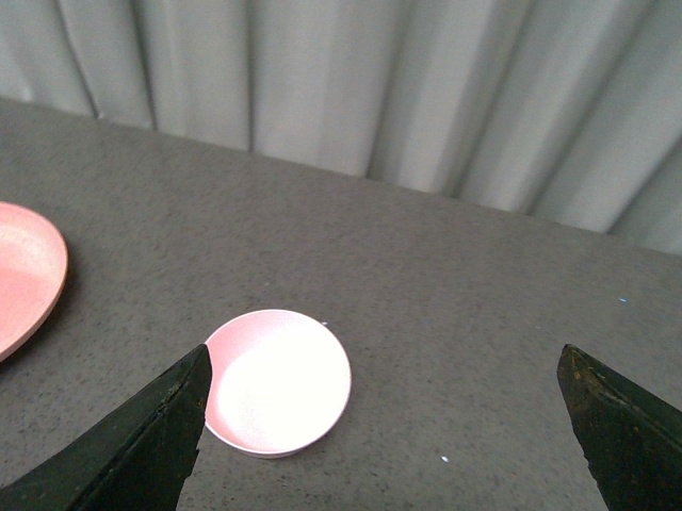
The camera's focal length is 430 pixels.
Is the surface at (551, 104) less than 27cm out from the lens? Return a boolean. false
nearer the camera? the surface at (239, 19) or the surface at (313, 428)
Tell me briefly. Going with the surface at (313, 428).
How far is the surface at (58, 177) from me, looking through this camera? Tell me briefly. I'd say 51.7cm.
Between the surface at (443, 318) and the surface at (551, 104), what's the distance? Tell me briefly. Roughly 30.4cm.
